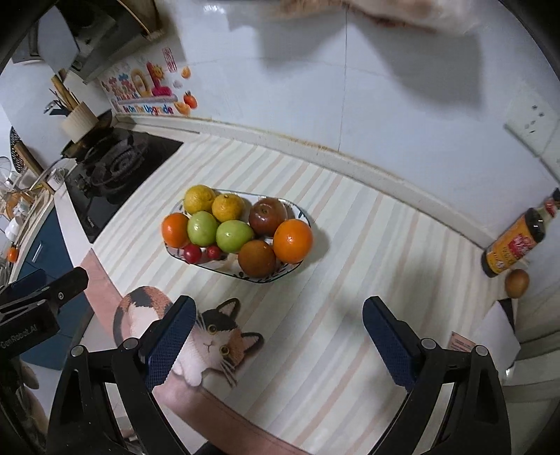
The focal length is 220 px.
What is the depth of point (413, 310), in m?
0.29
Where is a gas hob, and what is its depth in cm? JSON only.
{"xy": [112, 164], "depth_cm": 55.4}
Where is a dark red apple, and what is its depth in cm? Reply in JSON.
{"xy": [268, 216], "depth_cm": 32.8}
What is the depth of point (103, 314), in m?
0.33
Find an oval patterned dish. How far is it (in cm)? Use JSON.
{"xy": [296, 209], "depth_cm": 37.1}
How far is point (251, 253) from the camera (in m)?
0.30
